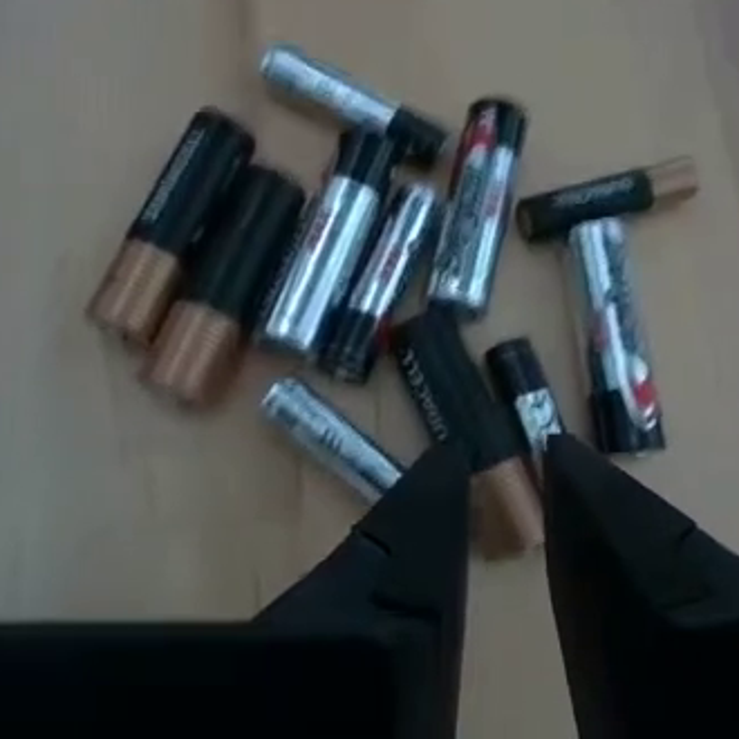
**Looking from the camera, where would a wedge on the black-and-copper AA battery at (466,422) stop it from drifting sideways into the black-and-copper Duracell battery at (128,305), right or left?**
Left

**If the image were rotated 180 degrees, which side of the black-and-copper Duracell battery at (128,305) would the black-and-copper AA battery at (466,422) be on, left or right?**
Left

